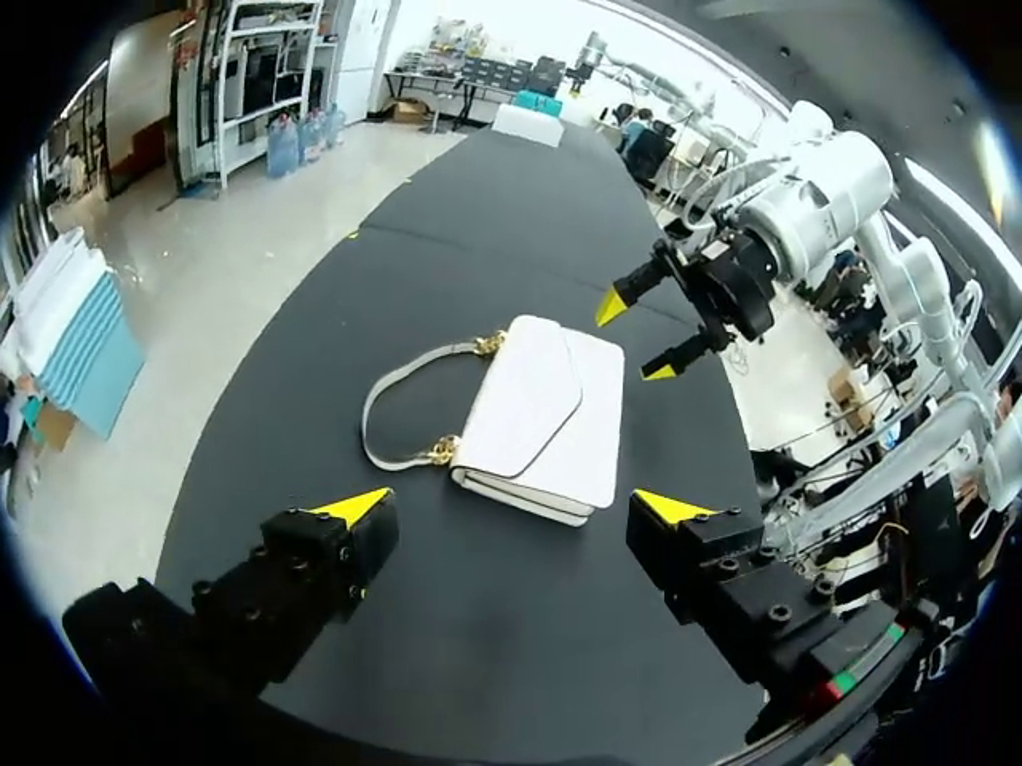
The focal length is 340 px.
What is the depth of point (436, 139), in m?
3.512
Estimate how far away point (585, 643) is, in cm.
23.4
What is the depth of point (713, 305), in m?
0.292
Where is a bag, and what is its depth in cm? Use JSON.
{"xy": [537, 418], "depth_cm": 30.0}
